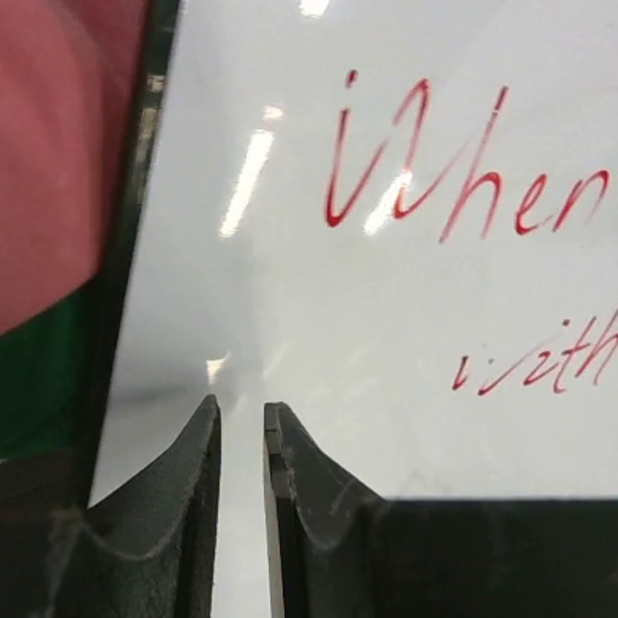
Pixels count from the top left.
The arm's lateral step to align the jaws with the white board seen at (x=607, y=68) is 99 millimeters right.
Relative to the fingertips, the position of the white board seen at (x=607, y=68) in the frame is higher.
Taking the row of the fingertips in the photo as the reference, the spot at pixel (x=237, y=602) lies below it.
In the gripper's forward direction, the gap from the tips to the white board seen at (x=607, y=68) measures 81 millimeters.
